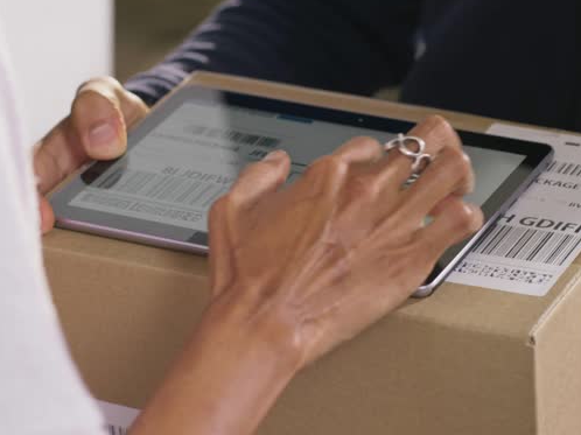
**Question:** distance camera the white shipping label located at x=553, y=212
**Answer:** 1.050 m.

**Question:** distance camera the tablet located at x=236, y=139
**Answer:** 1.132 m.

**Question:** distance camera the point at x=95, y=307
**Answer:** 1.041 m.

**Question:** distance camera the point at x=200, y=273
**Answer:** 1.008 m.

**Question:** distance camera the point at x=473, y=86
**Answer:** 1.375 m.

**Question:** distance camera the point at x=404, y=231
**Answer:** 0.978 m.

